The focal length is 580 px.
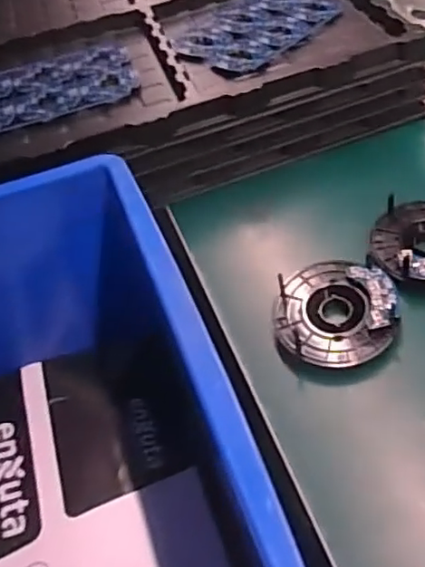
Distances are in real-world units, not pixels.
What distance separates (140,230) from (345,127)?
0.299m

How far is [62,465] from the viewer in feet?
1.847

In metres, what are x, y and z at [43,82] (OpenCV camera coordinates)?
(-0.197, -0.241, 0.694)

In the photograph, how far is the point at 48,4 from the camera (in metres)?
0.863

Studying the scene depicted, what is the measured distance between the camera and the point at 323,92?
0.584 m

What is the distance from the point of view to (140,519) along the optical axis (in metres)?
0.521

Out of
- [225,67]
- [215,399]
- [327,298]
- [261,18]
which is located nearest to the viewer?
[215,399]

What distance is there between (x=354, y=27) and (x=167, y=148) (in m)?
0.295

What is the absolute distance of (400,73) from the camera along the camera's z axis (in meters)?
0.593

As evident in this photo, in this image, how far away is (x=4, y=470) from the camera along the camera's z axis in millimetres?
574

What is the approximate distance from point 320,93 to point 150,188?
0.668 feet

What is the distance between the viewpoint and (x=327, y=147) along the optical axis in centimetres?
63.4

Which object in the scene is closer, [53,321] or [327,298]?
[327,298]

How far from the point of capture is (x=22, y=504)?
0.555 meters

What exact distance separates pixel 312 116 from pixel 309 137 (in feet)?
0.087

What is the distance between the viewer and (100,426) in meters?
0.587

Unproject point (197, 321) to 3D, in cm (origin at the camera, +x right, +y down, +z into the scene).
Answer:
(-0.8, 2.1, 37.6)

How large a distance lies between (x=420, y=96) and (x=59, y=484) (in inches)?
20.99

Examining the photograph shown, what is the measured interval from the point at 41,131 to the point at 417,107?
42.2 cm

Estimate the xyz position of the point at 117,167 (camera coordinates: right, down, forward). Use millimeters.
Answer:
(-79, -102, 502)

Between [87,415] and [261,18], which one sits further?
[261,18]

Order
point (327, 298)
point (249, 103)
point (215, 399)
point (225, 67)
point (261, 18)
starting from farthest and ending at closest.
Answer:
point (261, 18), point (225, 67), point (249, 103), point (327, 298), point (215, 399)

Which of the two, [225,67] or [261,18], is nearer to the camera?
[225,67]
